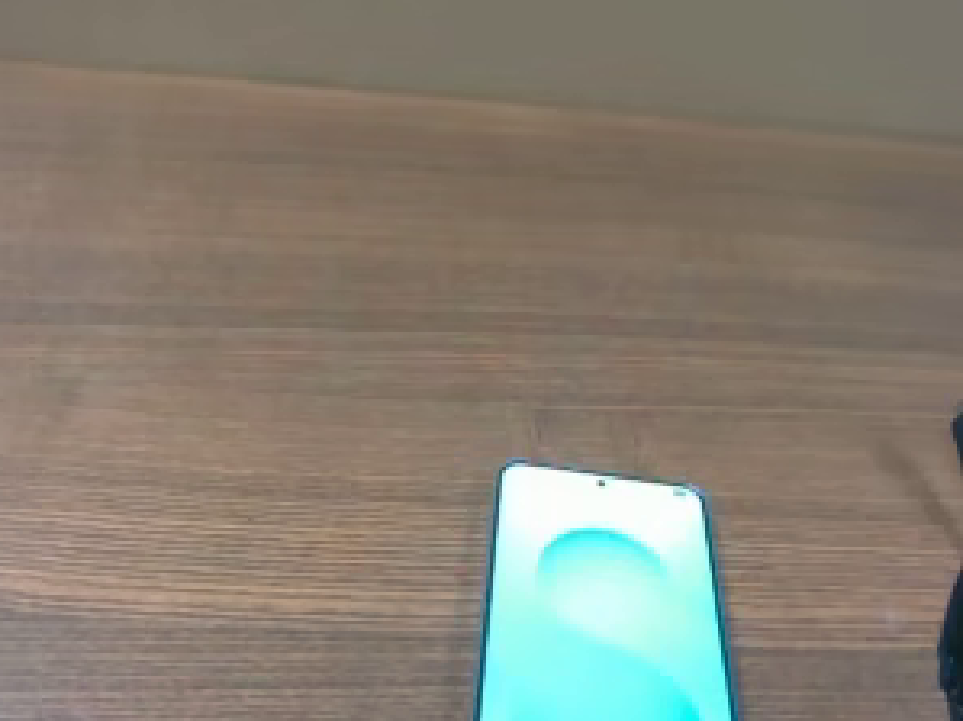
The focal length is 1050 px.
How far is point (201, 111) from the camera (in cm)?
57.5
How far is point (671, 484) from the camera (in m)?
0.357
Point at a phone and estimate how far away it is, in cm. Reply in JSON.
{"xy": [607, 719], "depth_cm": 27.1}
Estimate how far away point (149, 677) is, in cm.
27.5
